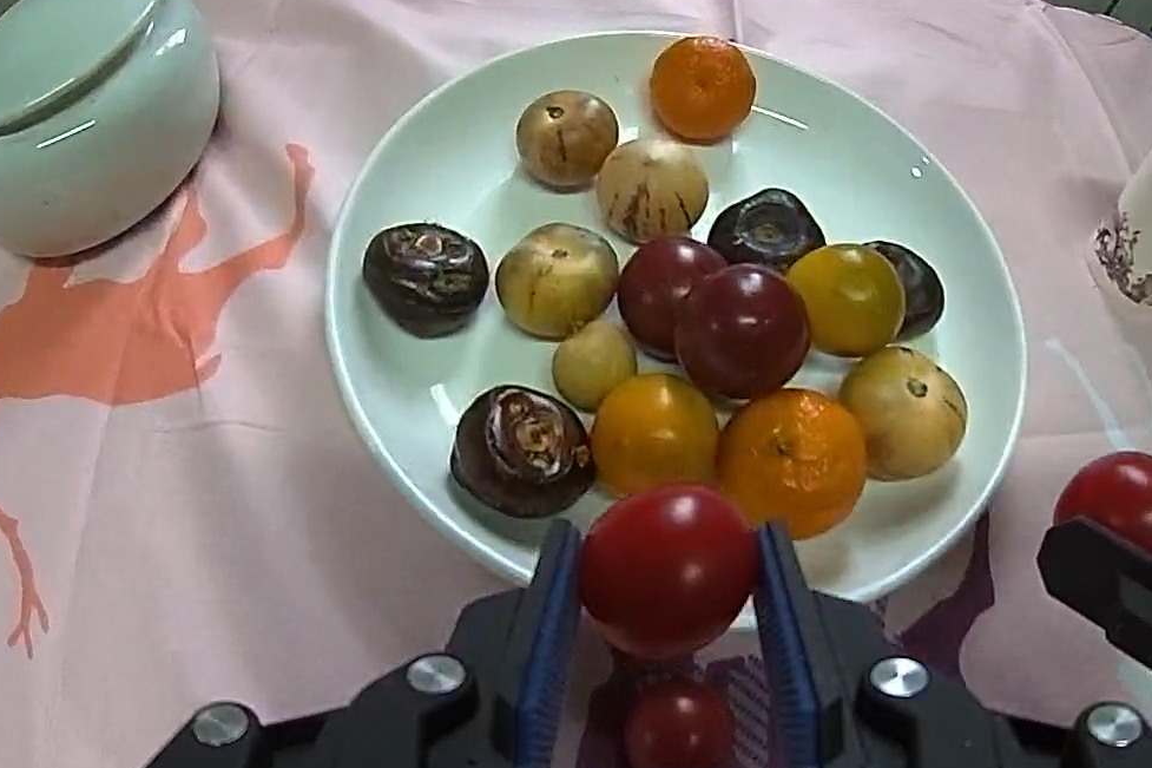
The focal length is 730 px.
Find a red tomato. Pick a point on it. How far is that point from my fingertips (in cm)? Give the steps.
Where the fingertips would meet: pixel (662, 545), depth: about 13.1 cm
Red tomato: pixel (666, 569), depth: about 11.2 cm
Ahead = object depth - fingertip depth = 11.2 - 13.1 = -1.9 cm
Right of the fingertips: about 0.1 cm
Down from the fingertips: about -0.1 cm
Straight-line distance = sqrt(ahead^2 + right^2 + down^2) = sqrt((-1.9)^2 + 0.1^2 + (-0.1)^2) = 1.9 cm
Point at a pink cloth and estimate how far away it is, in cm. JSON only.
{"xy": [133, 550], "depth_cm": 18.6}
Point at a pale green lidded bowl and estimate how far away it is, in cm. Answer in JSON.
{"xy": [79, 125], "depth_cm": 19.5}
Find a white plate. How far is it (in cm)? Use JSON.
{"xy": [453, 159], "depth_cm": 26.9}
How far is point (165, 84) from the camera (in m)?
0.224
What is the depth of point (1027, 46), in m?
0.410
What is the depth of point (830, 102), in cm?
31.3
